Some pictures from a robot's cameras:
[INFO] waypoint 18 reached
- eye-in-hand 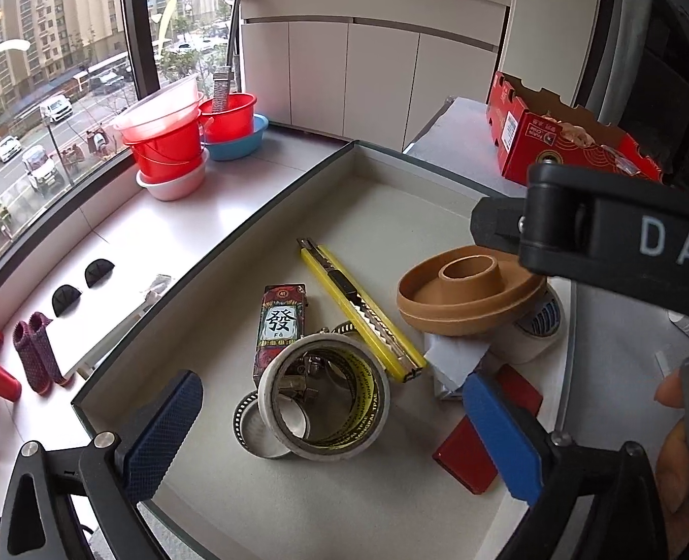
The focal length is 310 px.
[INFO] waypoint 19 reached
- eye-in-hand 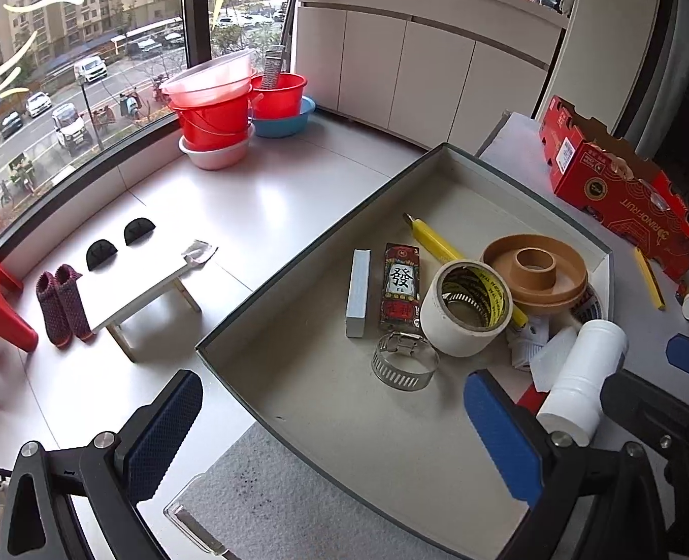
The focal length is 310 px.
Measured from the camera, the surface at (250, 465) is 0.130 meters away.
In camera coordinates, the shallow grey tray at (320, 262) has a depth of 0.189 meters.
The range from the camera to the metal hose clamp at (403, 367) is 0.153 meters.
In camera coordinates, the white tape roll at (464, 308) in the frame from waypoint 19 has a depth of 0.186 meters.
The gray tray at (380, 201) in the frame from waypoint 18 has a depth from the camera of 0.250 meters.
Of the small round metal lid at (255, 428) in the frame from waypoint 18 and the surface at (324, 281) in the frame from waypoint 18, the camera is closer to the small round metal lid at (255, 428) in the frame from waypoint 18.
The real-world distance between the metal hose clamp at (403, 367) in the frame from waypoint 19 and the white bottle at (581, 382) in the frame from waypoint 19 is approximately 0.100 meters.
